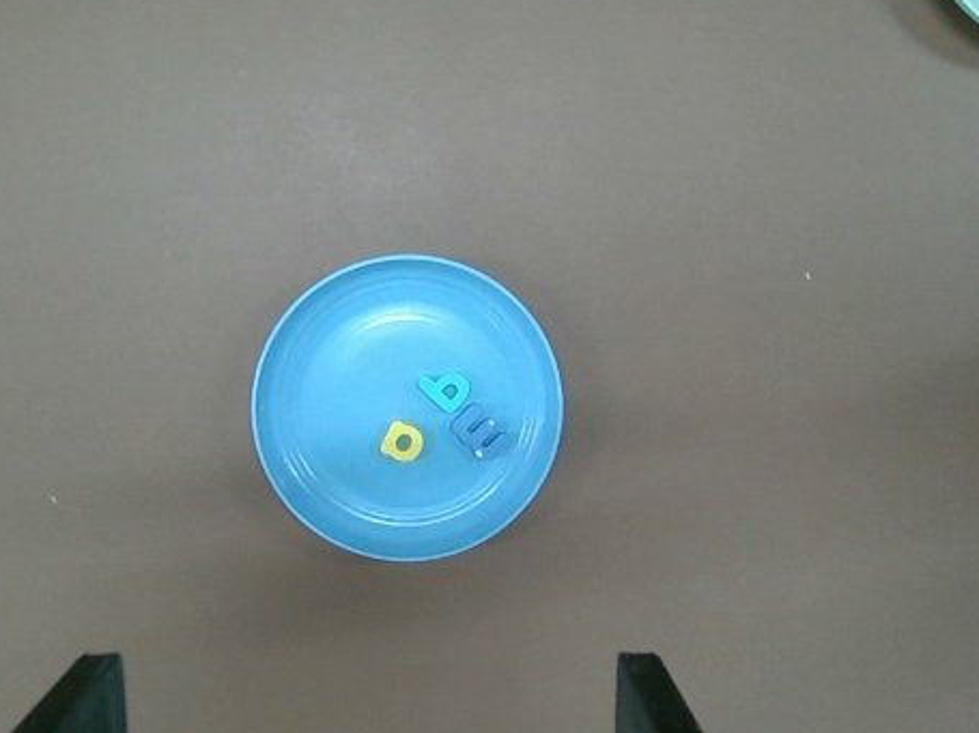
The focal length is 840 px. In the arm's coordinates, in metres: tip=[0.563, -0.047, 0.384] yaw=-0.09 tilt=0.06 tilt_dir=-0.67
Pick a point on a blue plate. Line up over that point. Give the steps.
Blue plate: at (407, 390)
Spot straight below the gripper: (380, 381)
Error right in the picture ≈ 0.018 m
Error up in the picture ≈ -0.006 m
Picture right, in the arm's axes = (cos(yaw), sin(yaw)) = (cos(-0.09), sin(-0.09)) = (0.996, -0.090)
Picture up, in the arm's axes = (-sin(yaw), cos(yaw)) = (0.090, 0.996)
Move = error right × picture right + error up × picture up = 0.018 × (0.996, -0.090) + (-0.006) × (0.090, 0.996) = (0.017, -0.008) m
New position = tip + move = (0.563, -0.047) + (0.017, -0.008) = (0.580, -0.055) m
Length of the move = √(0.017² + (-0.008)²) = 0.019 m
Lined up before moving (within 0.02 m)? 0.019 < 0.02, so yes
